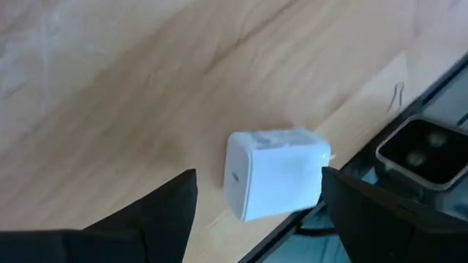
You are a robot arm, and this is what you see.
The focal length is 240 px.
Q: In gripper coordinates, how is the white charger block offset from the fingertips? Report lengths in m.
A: Right: 0.01 m, up: 0.01 m and back: 0.00 m
